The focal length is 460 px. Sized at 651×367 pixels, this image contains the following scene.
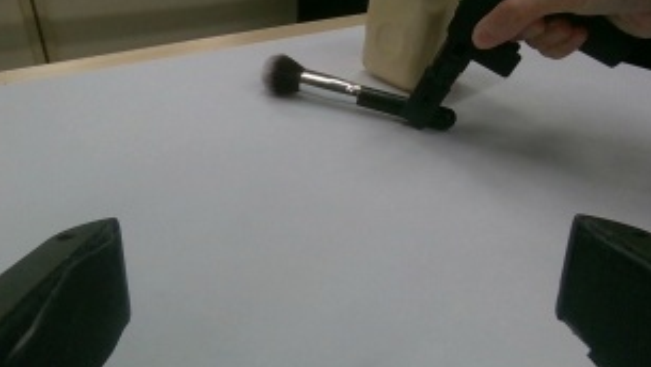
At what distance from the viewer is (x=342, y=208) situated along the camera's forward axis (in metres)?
0.279

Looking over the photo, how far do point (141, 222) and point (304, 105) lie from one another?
0.190m

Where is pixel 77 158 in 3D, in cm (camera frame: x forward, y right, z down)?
(29.4, -16.2, -1.6)

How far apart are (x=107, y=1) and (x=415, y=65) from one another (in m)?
1.339

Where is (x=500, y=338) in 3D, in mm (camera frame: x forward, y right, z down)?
(210, 78, 70)

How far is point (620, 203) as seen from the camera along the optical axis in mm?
317

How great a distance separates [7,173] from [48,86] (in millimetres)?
136

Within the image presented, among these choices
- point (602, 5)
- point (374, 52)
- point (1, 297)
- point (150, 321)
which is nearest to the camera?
point (1, 297)

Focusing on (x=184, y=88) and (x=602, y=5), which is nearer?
(x=602, y=5)

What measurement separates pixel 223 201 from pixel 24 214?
4.28 inches

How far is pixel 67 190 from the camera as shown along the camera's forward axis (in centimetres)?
26.5

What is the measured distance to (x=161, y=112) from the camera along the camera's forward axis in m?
0.361

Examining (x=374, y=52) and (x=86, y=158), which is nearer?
(x=86, y=158)

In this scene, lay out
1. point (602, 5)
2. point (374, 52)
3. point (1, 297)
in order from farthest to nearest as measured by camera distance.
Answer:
point (374, 52) > point (602, 5) > point (1, 297)

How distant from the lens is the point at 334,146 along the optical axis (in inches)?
13.46

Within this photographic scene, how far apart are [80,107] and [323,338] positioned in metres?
0.277

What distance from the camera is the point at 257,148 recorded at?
329 millimetres

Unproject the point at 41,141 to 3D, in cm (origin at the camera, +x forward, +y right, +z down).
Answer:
(30.7, -19.5, -2.9)

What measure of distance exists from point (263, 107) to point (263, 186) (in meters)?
0.117

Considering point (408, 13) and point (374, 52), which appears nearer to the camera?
point (408, 13)

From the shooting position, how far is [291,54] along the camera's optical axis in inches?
19.71

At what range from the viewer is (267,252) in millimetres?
240

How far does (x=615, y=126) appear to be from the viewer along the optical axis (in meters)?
0.419
